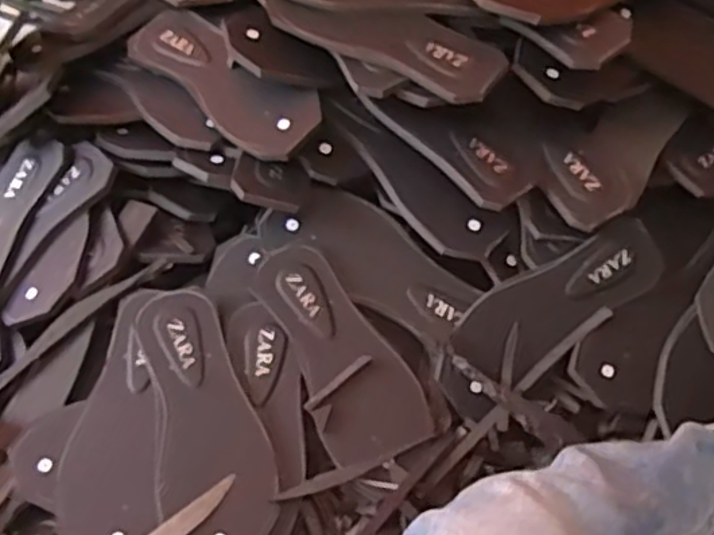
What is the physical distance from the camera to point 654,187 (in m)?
0.791

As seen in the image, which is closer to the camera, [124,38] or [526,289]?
[526,289]

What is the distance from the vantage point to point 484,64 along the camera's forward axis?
699 millimetres

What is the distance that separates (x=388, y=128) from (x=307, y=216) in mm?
117

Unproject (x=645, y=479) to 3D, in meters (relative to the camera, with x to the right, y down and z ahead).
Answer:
(0.185, 0.135, 0.488)

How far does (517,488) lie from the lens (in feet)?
1.354

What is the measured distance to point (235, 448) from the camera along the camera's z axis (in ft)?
2.182

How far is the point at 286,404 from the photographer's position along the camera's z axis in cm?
69.5

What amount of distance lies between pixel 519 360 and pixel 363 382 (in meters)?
0.153

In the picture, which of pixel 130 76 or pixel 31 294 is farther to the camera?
pixel 130 76

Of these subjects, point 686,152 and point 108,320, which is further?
point 686,152

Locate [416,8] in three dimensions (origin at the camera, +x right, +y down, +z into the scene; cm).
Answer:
(5.8, -24.9, 74.2)

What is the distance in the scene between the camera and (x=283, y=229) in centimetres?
75.5

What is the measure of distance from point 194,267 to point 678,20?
55.6 cm

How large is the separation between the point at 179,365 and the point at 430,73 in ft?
1.152

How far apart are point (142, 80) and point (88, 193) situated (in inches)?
5.60

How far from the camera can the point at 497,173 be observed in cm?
72.9

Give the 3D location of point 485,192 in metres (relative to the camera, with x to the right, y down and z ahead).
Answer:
(0.120, -0.071, 0.719)

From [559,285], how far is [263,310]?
0.286 m

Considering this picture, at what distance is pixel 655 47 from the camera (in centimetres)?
78.8

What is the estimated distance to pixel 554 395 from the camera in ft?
2.374
